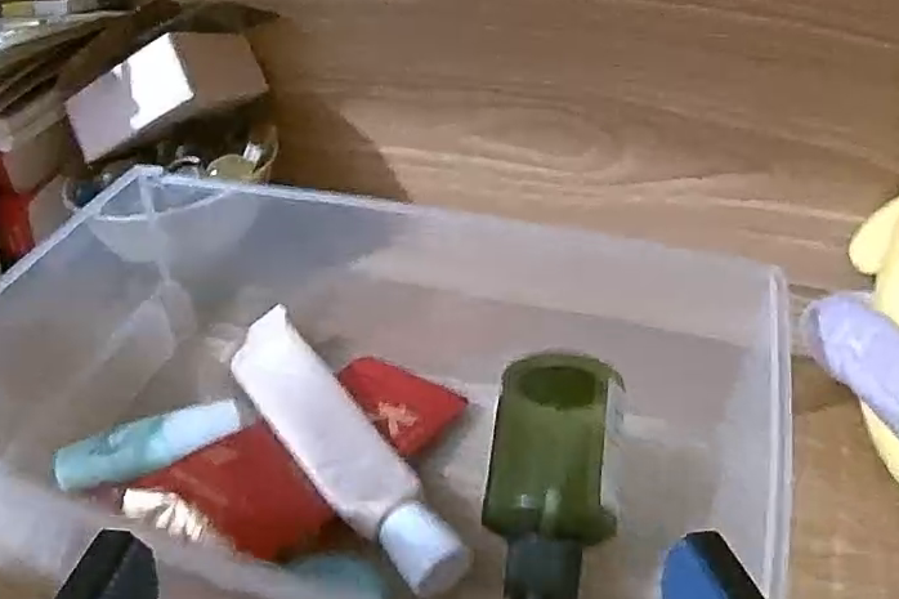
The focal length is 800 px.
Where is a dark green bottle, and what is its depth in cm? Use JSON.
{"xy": [555, 447], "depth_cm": 23.1}
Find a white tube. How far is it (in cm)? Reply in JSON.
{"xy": [336, 447], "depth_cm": 27.1}
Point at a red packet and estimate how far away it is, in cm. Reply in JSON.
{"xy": [240, 492], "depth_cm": 24.8}
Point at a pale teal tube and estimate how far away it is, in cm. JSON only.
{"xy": [143, 447], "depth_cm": 27.4}
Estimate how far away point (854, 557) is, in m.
0.24
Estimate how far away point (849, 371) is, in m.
0.22
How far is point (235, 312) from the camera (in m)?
0.35
